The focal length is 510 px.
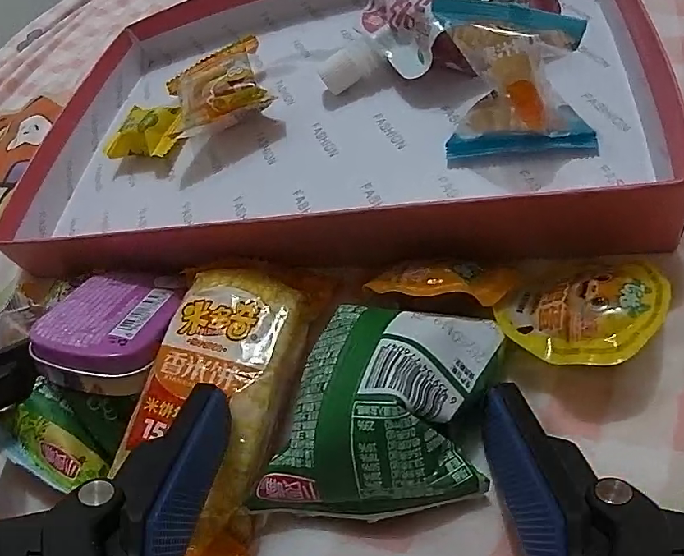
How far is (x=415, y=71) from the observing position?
0.584ft

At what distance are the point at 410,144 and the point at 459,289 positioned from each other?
0.072 meters

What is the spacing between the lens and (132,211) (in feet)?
0.714

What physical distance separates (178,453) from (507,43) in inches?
5.54

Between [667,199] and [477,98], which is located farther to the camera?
[477,98]

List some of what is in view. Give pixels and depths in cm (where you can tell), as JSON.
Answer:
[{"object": "orange rice-cracker pack", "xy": [219, 377]}, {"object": "red tray", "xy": [359, 237], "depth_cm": 13.6}, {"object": "green bag", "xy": [400, 410], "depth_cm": 10.3}, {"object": "orange packet", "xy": [441, 278], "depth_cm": 12.5}, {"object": "yellow jelly cup", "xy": [589, 315], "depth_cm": 11.0}]

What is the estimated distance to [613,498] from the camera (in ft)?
0.228

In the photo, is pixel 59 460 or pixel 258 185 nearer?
pixel 59 460

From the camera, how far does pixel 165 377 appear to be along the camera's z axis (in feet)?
0.428

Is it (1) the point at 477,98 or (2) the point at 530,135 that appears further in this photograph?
(1) the point at 477,98

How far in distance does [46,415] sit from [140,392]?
0.037m

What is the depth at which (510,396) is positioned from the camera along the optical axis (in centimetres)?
10.3

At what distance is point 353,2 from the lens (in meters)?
0.244

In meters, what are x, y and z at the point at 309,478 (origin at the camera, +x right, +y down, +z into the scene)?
(-0.007, 0.044, 0.105)

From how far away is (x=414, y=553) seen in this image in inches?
4.08

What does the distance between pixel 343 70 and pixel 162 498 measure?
172 millimetres

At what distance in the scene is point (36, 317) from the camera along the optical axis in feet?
0.570

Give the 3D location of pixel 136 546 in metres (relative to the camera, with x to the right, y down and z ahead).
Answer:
(-0.031, 0.041, 0.065)
